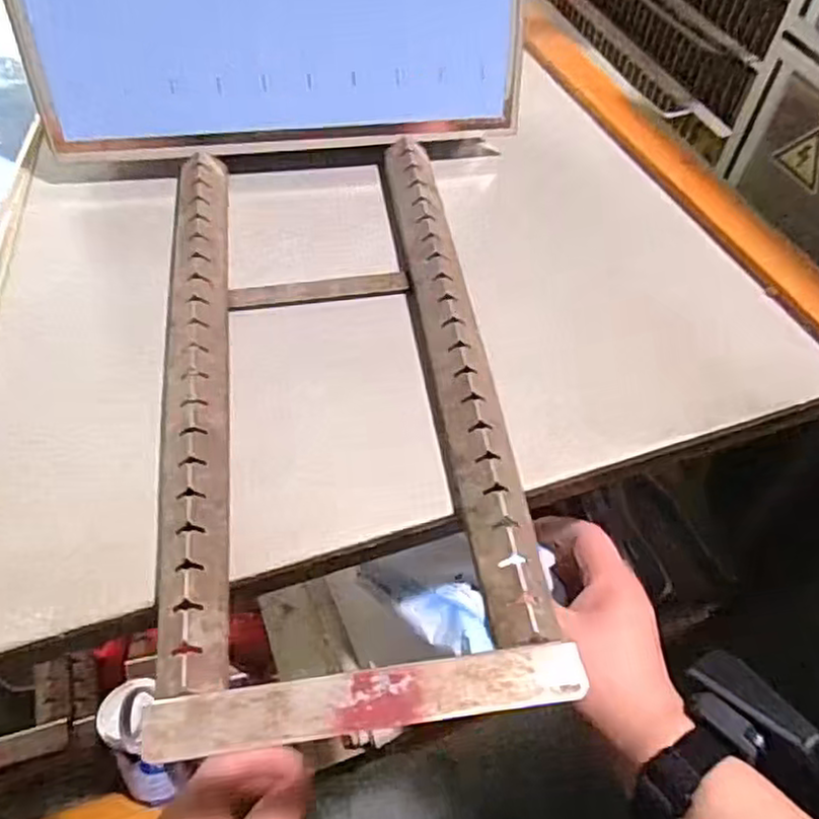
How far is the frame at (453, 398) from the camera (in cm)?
39.4
